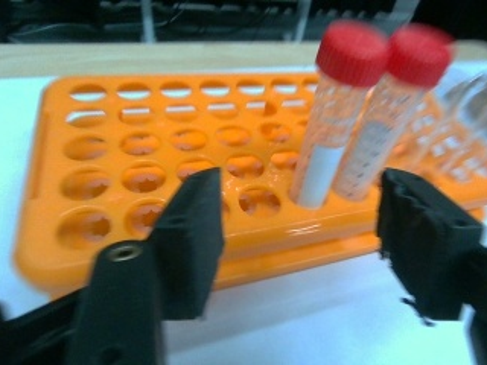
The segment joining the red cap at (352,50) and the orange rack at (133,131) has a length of 111 millimetres.
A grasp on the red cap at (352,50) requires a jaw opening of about 21 millimetres.
